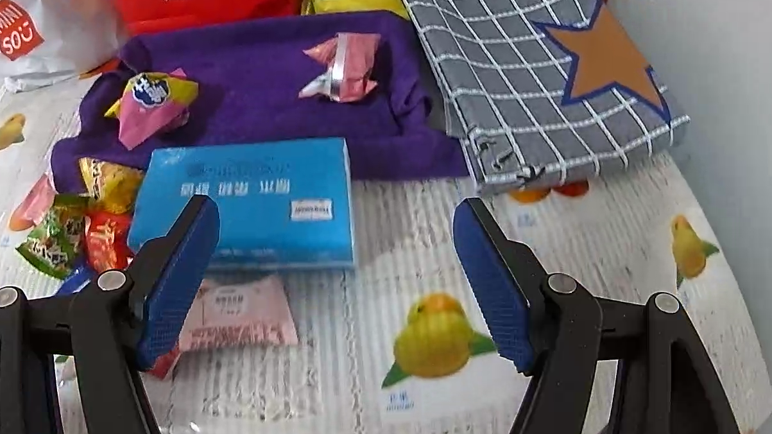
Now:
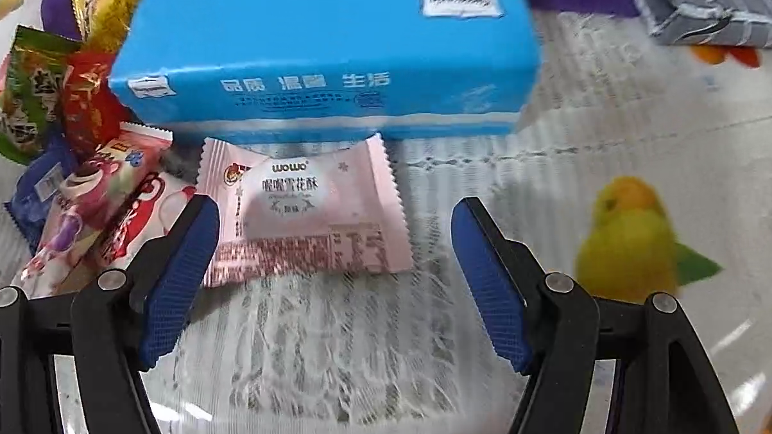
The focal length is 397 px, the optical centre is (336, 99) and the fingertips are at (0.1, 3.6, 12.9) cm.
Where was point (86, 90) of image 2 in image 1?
[104, 238]
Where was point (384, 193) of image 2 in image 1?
[280, 304]
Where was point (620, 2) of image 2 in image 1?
[456, 168]
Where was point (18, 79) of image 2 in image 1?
[55, 226]
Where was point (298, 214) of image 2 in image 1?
[234, 315]
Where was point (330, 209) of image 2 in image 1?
[251, 312]
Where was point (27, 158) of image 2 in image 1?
[61, 276]
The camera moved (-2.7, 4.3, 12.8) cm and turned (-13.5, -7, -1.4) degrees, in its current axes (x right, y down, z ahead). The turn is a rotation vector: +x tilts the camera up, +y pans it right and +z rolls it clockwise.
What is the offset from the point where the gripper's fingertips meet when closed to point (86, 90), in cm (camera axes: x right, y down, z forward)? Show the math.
Same point in image 1: (104, 238)
Lens distortion: too large to triangulate
Estimated depth ≈ 16.4 cm
Right of the camera ≈ -12.1 cm
Down from the camera ≈ -0.4 cm
From the fingertips = (right, down, depth) - fingertips = (-12.1, -0.4, 16.4) - (0.1, 3.6, 12.9) = (-12.2, -4.0, 3.5) cm
Would closing now pinch that exact spot? no
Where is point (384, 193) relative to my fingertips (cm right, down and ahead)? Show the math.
Same point in image 1: (280, 304)
Lens distortion: too large to triangulate
Estimated depth ≈ 14.1 cm
Right of the camera = (x - centre x) * depth / focal length = (384 - 336) * 14.1 / 397 = 1.7 cm
Down from the camera = (y - centre y) * depth / focal length = (193 - 99) * 14.1 / 397 = 3.3 cm
From the fingertips = (right, down, depth) - fingertips = (1.7, 3.3, 14.1) - (0.1, 3.6, 12.9) = (1.6, -0.3, 1.2) cm
Would closing now pinch that exact spot? maybe
